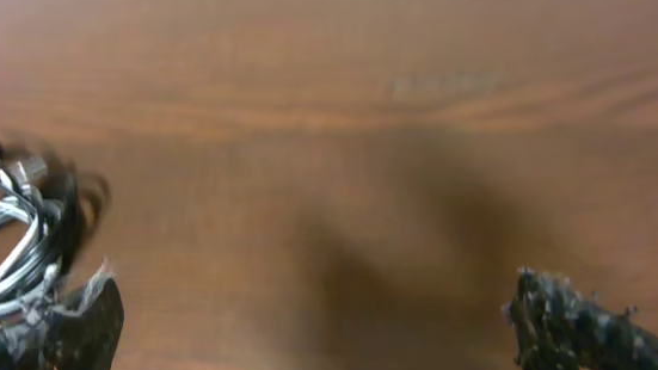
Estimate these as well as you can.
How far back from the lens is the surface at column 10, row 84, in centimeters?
33
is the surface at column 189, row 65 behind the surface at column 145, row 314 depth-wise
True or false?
True
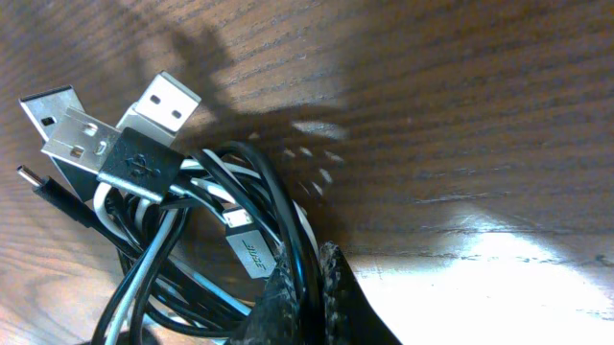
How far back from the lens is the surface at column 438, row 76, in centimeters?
7
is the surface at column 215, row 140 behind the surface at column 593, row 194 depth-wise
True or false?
True
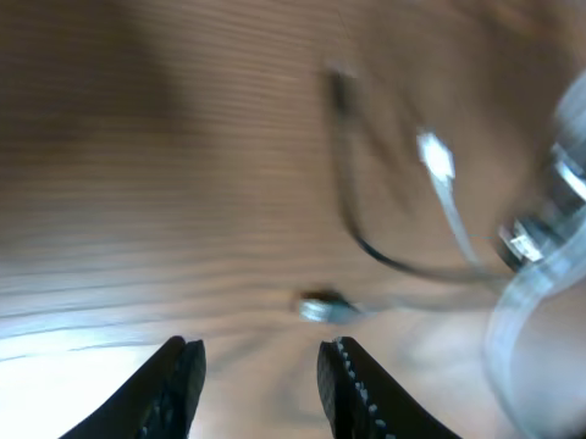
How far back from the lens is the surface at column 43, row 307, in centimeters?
14
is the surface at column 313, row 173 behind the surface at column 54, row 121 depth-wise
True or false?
True
